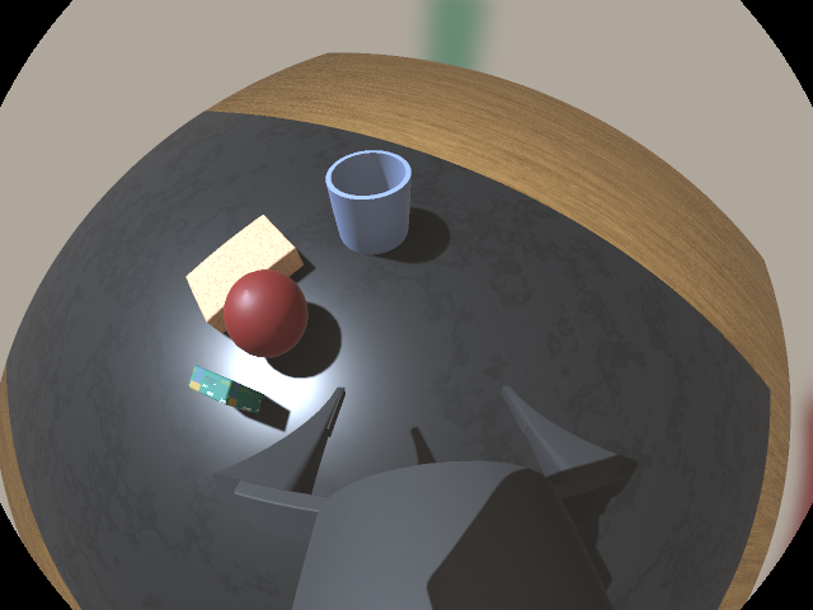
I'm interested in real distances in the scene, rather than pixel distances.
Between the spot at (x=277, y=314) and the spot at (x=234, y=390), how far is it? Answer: 2.5 in
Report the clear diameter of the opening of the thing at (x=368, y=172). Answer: 2.6 in
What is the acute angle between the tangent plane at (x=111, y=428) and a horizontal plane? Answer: 0°
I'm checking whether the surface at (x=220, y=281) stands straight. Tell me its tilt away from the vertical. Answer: 90°
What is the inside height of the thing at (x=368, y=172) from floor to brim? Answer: 2.8 in
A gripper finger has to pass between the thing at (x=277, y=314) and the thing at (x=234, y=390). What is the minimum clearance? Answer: 1.0 in
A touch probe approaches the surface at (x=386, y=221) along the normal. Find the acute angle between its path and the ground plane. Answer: 1°
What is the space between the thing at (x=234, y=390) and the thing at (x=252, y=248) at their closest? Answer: 1.9 in
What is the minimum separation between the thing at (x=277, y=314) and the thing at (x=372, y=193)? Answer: 2.7 in
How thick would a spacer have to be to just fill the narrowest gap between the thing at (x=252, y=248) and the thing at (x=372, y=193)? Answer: 1.8 in
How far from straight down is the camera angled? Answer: 27°
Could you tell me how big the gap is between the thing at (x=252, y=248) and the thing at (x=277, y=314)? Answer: 0.3 in
